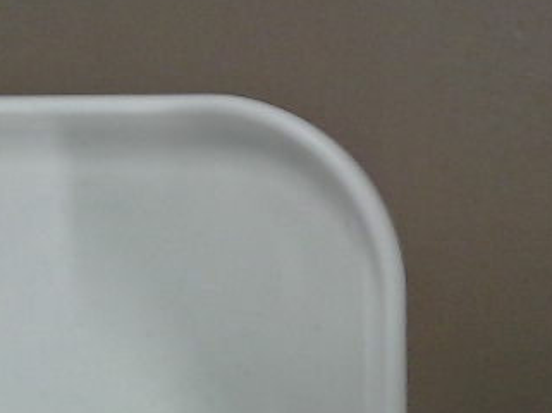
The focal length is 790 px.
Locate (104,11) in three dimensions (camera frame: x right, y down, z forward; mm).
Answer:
(-52, -60, 245)

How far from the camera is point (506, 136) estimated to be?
20.7 centimetres

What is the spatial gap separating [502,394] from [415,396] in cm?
2.5

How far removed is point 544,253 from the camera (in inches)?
8.20

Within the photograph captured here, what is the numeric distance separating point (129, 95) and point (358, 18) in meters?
0.07

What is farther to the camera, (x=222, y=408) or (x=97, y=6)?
(x=97, y=6)

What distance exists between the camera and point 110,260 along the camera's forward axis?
0.739ft

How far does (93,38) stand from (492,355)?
0.497ft

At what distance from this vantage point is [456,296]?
0.22 metres

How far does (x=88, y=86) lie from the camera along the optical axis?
251mm

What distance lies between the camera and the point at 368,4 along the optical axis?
0.21 m

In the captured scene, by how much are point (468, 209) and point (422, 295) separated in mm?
28

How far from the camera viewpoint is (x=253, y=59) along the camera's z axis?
0.23m

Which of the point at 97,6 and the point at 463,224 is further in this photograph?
the point at 97,6

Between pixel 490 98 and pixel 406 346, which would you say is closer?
pixel 490 98

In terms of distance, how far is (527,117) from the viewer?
204mm

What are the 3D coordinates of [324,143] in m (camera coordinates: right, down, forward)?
(0.014, -0.018, 0.224)

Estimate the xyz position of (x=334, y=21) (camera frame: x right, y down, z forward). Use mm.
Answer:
(16, -51, 219)

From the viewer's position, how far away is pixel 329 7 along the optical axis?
218 mm

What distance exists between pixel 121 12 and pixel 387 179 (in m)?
0.10

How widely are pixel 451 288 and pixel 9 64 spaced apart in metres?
0.16
